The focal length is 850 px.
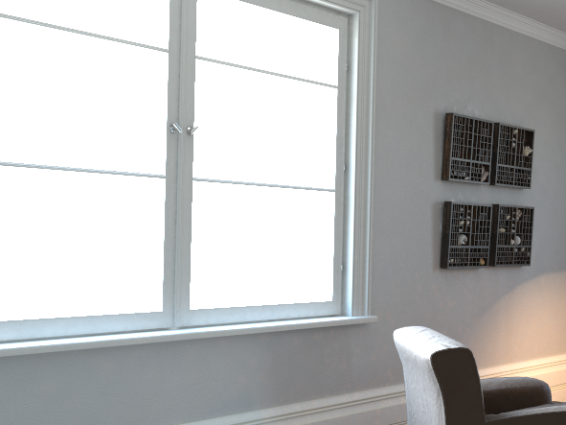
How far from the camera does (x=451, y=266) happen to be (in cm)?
521

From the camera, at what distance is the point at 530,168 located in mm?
5854

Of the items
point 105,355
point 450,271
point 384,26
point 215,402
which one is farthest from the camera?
point 450,271

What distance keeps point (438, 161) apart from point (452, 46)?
0.74m

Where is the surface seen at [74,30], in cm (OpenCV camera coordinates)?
(-84, -73, 349)

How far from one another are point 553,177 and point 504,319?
121 cm

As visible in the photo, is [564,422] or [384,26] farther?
[384,26]

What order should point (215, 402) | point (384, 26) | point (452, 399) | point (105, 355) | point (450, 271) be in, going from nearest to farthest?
point (452, 399), point (105, 355), point (215, 402), point (384, 26), point (450, 271)

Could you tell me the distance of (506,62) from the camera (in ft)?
18.9

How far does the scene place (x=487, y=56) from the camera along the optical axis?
559cm

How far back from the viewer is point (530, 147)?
5.88 meters

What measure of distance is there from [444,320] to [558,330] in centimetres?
151

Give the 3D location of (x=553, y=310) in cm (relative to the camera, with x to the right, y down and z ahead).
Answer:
(201, 73, 623)

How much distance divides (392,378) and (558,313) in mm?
2030

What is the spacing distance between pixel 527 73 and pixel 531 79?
0.06 meters

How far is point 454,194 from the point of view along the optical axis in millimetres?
5320

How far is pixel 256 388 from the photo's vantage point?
4.13 m

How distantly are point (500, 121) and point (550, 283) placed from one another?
1.34 metres

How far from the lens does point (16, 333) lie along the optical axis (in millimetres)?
3308

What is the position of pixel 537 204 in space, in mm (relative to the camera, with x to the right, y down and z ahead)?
(1840, -56, 6063)

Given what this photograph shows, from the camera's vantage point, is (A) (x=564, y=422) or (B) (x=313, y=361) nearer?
(A) (x=564, y=422)

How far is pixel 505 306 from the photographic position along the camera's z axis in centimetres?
575

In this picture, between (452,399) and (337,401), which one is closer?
(452,399)
